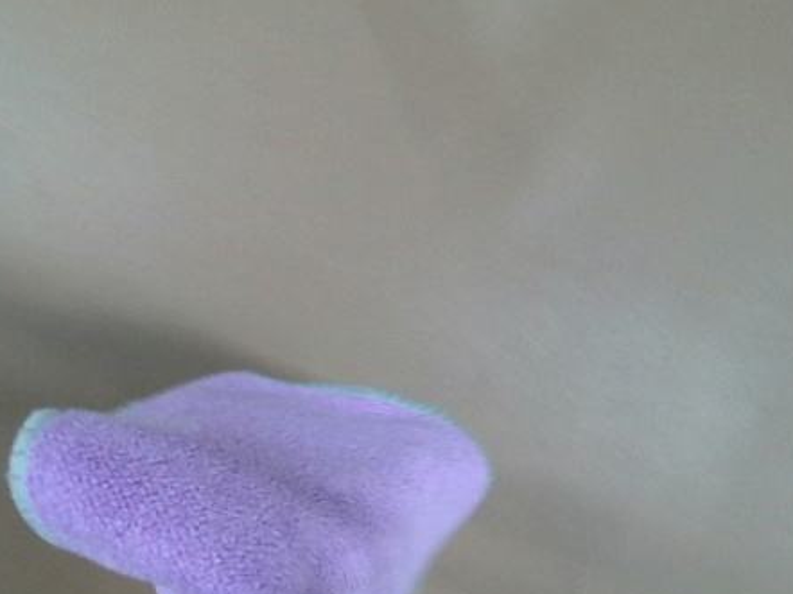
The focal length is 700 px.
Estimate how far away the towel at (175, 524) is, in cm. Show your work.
True span ≈ 10.5 cm
Edge pixels: (27, 520), (451, 533)
Apparent span = √((451 − 27)² + (533 − 520)²) = 424 px
Distance from the camera = focal length × true span ÷ apparent span = 700 × 10.5 ÷ 424 = 17.3 cm
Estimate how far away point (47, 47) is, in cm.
46.2
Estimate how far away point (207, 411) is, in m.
0.194
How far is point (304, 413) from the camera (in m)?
0.199
